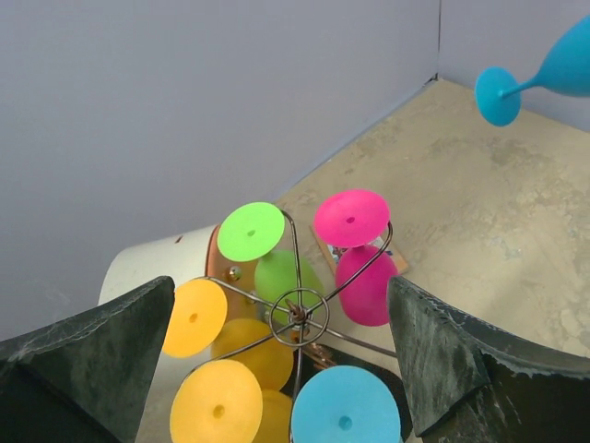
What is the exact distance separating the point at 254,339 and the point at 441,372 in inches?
12.78

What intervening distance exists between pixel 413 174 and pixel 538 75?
16.81 inches

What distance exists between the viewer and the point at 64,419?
0.078m

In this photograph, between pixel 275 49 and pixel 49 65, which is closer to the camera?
pixel 49 65

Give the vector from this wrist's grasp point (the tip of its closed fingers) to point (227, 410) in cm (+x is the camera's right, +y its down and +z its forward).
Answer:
(-4.7, 11.7, 12.4)

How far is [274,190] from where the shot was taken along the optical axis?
2.856 feet

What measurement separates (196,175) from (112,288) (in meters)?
0.300

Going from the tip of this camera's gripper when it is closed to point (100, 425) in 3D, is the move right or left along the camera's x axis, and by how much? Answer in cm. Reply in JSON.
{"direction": "left", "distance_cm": 4.4}

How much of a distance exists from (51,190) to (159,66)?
0.267m

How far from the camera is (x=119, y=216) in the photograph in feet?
2.194

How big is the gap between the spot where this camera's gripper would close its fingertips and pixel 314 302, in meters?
0.262

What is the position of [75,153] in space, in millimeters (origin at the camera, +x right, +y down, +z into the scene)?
(-360, -114, 569)

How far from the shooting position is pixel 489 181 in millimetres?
742

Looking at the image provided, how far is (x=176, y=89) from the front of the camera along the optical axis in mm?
614

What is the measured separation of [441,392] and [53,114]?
0.625 meters

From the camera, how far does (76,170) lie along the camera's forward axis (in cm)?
58.3

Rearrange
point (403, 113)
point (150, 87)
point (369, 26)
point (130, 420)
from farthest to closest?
point (403, 113)
point (369, 26)
point (150, 87)
point (130, 420)

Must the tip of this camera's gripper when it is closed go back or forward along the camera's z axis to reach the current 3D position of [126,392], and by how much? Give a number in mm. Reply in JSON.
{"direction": "back", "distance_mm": 42}

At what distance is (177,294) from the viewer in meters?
0.348

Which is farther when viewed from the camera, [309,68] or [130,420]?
[309,68]

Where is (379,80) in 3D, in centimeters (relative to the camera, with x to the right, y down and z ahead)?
(20.0, -36.1, 89.6)

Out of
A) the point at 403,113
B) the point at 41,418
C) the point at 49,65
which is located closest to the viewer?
the point at 41,418

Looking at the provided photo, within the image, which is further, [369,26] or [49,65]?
[369,26]

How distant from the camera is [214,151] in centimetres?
72.1

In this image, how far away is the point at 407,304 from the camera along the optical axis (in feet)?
0.399

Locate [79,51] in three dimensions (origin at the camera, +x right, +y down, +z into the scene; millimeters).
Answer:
(-314, -247, 505)
